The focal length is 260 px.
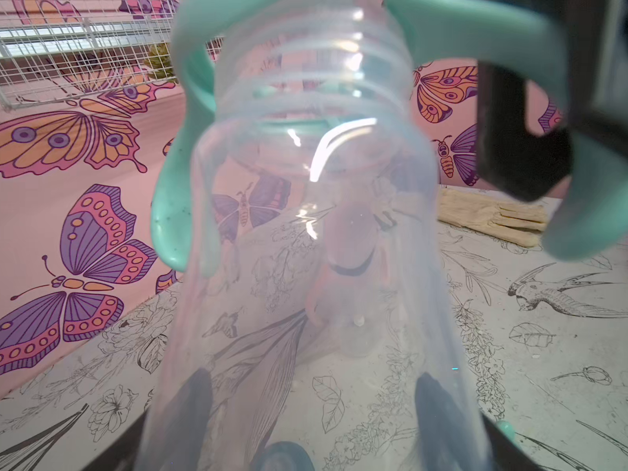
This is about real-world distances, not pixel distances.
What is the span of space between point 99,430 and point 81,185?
13.06 inches

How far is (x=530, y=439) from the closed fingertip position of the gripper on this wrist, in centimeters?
28.5

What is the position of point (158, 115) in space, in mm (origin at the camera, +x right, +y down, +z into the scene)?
(-287, -207, 485)

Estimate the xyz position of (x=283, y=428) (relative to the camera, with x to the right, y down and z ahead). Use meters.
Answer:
(-0.025, 0.152, 0.226)

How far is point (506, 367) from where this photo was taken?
0.304 meters

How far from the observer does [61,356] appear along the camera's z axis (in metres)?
0.442

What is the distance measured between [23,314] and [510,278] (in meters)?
0.740

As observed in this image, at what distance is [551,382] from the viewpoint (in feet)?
0.931

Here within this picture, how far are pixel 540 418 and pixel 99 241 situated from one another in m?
0.639

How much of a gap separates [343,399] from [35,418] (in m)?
0.447

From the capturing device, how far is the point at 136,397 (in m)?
0.355

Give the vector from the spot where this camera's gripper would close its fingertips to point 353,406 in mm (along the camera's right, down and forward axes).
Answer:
(25, 57, 80)

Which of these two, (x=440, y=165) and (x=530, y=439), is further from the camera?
(x=440, y=165)

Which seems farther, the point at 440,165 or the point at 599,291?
the point at 440,165

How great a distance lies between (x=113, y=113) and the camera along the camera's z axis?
0.434m

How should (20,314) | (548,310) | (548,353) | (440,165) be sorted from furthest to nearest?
(440,165), (20,314), (548,310), (548,353)

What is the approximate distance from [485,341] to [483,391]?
0.212ft

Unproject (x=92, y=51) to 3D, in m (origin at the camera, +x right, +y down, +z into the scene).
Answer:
(-0.325, -0.253, 0.384)

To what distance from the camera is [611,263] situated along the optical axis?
39.1 cm

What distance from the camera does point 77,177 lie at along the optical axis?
16.38 inches

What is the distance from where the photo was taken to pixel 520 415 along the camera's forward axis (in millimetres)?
266

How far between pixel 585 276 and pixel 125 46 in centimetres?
76.0

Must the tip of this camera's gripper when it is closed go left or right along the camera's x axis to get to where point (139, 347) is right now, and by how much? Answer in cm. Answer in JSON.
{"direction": "left", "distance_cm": 27.8}

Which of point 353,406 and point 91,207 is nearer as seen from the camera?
point 353,406

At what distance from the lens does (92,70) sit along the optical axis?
395mm

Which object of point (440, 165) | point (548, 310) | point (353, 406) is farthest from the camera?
point (440, 165)

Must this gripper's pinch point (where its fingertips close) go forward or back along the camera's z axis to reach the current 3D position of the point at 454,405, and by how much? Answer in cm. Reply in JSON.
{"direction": "back", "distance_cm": 4.5}
